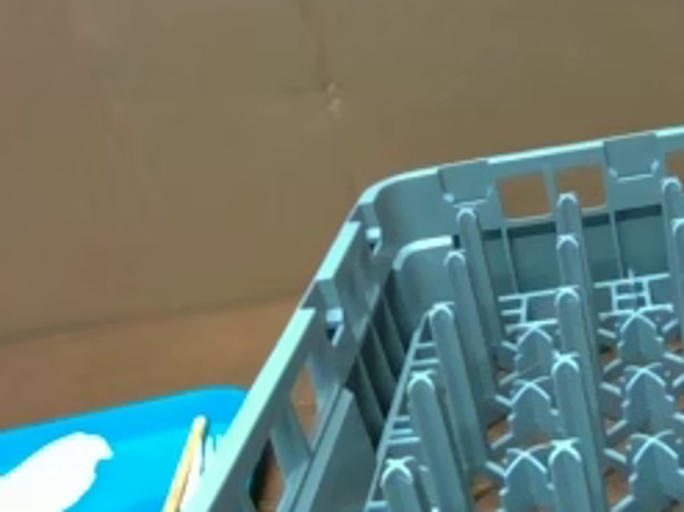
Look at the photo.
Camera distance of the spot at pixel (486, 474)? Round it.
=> 15 inches from the camera.
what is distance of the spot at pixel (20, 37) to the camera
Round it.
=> It's about 25 inches away.
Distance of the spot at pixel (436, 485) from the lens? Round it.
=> 13 inches or so.
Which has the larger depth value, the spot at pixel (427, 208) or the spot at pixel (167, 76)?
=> the spot at pixel (167, 76)
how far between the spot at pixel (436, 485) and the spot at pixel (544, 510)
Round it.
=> ~2 inches
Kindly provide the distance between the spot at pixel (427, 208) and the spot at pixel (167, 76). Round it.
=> Just about 9 inches.
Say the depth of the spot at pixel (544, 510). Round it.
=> That's 14 inches.
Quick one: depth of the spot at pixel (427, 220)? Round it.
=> Around 20 inches.
